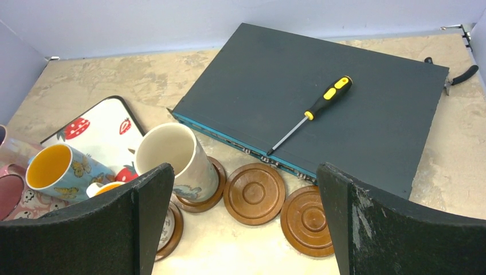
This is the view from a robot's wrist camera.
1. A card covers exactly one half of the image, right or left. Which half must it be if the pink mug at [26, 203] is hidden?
left
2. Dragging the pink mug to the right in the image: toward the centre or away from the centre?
toward the centre
